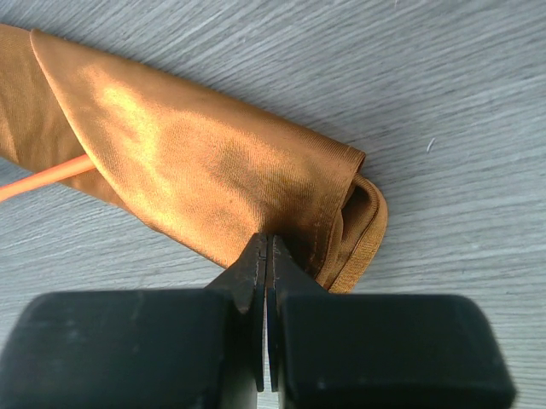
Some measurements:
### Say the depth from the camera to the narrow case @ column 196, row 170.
14.8 centimetres.

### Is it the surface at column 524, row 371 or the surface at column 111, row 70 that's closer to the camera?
The surface at column 524, row 371.

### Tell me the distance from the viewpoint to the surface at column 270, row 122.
13.2 centimetres.

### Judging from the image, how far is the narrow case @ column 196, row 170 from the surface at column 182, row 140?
1.4 centimetres.

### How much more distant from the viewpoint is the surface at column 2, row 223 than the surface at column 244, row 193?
13.6 centimetres.

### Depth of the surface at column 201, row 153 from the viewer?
14.4 centimetres.

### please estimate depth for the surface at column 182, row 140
14.6 centimetres.

